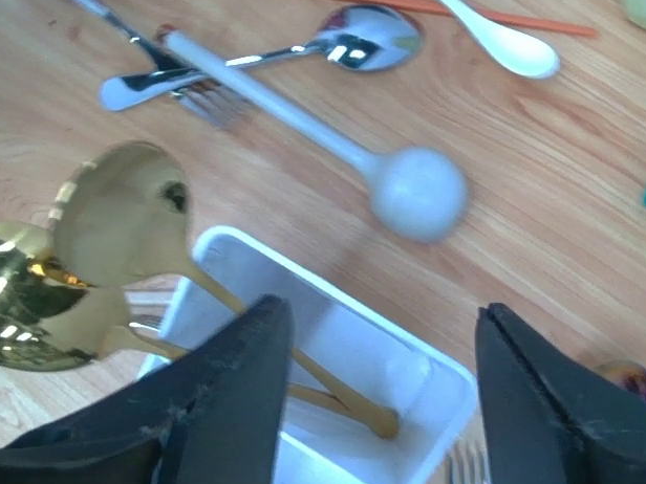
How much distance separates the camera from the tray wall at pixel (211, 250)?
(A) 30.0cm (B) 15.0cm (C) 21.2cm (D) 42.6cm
C
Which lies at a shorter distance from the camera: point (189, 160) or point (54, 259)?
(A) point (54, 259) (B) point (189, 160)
A
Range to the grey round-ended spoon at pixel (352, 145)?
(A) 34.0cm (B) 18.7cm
A
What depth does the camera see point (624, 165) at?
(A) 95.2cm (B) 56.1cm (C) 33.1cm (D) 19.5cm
C
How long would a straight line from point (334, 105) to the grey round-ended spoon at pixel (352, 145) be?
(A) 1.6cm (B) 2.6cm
B
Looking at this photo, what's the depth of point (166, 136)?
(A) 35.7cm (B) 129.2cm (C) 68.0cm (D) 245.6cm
A
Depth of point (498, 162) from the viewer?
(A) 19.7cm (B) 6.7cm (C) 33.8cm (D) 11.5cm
C
